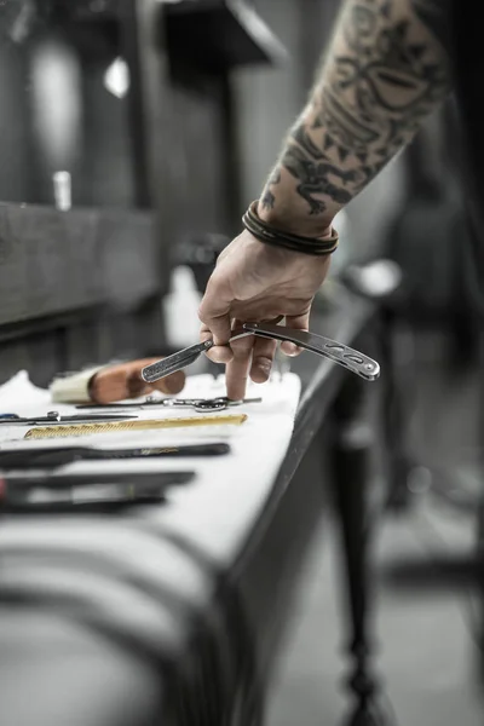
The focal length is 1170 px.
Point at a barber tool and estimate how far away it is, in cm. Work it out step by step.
Pixel: (272, 333)
Edge pixels: (142, 372), (372, 359)
Apparent size = √((372 − 142)² + (372 − 359)²) = 230 px
Actual size ≈ 17.3 cm
Distance = focal length × actual size ÷ apparent size = 1170 × 17.3 ÷ 230 = 88.0 cm
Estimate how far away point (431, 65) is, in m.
0.789
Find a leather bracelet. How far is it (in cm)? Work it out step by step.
Pixel: (287, 237)
Edge pixels: (242, 220), (333, 251)
Apparent size = √((333 − 242)² + (251 − 220)²) = 96 px
Actual size ≈ 7.0 cm
Distance = focal length × actual size ÷ apparent size = 1170 × 7.0 ÷ 96 = 85.3 cm
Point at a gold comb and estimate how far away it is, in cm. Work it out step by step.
Pixel: (131, 426)
Edge pixels: (27, 433), (245, 416)
Apparent size = √((245 − 27)² + (433 − 416)²) = 219 px
Actual size ≈ 15.2 cm
Distance = focal length × actual size ÷ apparent size = 1170 × 15.2 ÷ 219 = 81.2 cm
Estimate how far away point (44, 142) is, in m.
1.073
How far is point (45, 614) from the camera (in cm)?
55.3
